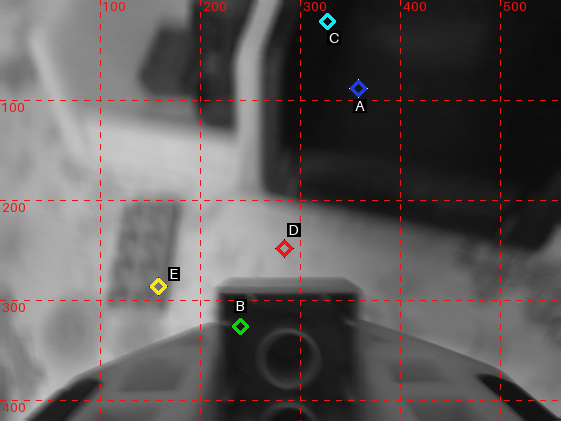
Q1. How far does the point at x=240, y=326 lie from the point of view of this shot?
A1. 82 mm

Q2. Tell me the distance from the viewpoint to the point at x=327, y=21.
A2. 172 mm

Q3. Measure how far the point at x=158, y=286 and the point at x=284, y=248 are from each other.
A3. 71 mm

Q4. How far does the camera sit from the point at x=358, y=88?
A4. 204 mm

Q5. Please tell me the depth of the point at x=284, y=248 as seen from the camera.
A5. 187 mm

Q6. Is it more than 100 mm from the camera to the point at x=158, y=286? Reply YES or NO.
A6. YES

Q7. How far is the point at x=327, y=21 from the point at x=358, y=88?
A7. 45 mm

